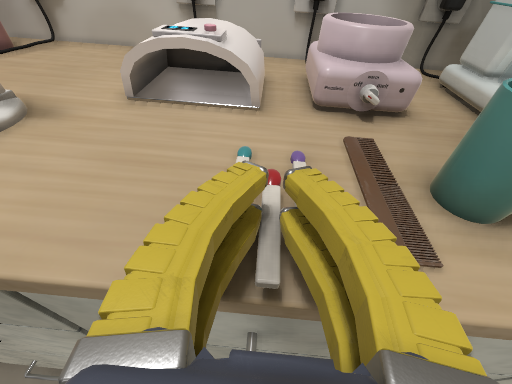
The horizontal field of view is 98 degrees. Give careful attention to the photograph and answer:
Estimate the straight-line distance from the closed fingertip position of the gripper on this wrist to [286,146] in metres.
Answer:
0.139

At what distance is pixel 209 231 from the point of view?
86mm

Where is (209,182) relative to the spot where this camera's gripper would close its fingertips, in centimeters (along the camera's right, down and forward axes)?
(-3.5, -0.8, -3.4)

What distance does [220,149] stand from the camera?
10.19 inches

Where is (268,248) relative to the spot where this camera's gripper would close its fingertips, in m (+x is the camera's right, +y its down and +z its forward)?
(-0.004, 0.031, -0.010)

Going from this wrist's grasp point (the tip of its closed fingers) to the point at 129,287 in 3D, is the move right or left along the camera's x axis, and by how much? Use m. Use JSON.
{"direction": "left", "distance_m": 0.047}

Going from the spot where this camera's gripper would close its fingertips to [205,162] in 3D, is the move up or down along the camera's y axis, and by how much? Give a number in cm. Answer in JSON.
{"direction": "up", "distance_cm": 3.5}

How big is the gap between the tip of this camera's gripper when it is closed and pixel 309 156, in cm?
13.0

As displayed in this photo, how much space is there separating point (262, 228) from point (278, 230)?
1.1 cm

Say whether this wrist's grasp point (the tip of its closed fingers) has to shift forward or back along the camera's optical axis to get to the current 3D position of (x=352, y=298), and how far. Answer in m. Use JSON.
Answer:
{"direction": "back", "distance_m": 0.070}

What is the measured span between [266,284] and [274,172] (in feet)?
0.309

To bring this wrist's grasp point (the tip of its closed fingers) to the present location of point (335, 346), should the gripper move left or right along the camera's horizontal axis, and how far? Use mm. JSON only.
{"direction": "right", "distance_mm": 19}

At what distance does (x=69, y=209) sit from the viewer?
18.7 centimetres

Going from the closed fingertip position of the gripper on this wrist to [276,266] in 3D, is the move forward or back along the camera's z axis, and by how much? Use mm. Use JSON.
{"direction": "back", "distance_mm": 18}

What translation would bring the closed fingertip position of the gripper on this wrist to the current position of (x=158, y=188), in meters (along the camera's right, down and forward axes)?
(-0.103, -0.007, 0.063)

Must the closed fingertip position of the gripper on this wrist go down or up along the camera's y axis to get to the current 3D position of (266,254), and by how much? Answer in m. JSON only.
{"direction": "down", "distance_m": 0.034}

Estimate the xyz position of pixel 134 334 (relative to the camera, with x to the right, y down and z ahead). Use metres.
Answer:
(-0.028, 0.033, 0.052)

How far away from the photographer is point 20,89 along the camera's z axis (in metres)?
0.344

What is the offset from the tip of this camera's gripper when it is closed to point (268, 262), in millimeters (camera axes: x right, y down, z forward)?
(-4, 38, -16)
